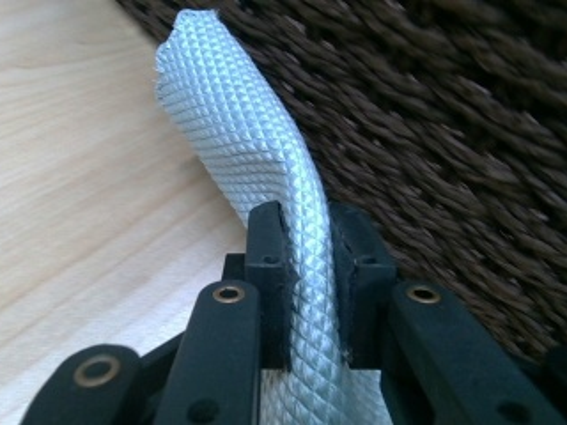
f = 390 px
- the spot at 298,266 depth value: 0.09 m.
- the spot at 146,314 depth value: 0.13 m.
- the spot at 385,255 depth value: 0.08 m.
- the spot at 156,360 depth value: 0.07 m.
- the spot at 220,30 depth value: 0.12 m.
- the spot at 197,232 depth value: 0.14 m.
